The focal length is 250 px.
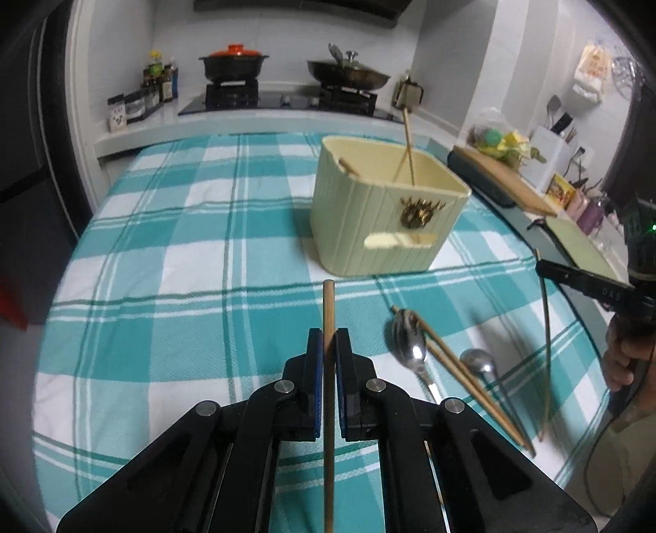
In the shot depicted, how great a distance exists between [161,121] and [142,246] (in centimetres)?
49.5

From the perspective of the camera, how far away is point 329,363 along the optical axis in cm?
11.0

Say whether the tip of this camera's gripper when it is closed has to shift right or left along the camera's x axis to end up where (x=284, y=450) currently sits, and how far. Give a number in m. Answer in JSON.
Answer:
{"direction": "left", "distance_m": 0.032}

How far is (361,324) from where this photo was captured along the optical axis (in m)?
0.253

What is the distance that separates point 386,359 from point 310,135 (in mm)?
599

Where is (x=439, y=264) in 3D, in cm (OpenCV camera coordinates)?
(16.5, -1.0, 34.1)

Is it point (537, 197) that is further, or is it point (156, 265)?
point (537, 197)

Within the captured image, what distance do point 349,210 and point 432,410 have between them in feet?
0.633

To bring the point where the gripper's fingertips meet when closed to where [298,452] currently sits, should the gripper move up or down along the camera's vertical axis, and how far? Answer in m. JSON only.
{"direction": "down", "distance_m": 0.106}

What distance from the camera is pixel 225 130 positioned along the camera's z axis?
1.768 feet

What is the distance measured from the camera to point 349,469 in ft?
0.507

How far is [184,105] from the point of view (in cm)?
63.1

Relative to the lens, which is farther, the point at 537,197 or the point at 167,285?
the point at 537,197

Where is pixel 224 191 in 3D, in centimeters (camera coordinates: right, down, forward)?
(-16.6, -13.1, 37.6)

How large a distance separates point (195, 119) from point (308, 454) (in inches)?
28.10

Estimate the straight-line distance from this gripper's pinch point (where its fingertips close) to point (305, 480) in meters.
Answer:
0.126

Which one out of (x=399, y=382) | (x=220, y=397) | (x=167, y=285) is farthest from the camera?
(x=167, y=285)

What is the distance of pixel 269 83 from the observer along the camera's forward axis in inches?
35.01

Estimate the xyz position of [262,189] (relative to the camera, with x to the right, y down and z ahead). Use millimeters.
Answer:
(-105, -137, 396)

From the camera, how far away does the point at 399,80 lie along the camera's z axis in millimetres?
981

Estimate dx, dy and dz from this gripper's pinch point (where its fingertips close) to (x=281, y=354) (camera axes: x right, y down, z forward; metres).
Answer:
(-0.039, 0.040, 0.087)

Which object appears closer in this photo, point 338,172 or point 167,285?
point 338,172

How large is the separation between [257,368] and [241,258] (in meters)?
0.135

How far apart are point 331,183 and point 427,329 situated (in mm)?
186

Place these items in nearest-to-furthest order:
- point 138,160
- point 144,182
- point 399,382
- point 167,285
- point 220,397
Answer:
point 220,397
point 399,382
point 167,285
point 144,182
point 138,160

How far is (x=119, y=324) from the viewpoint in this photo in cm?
19.5

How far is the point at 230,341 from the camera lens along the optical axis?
21.6 centimetres
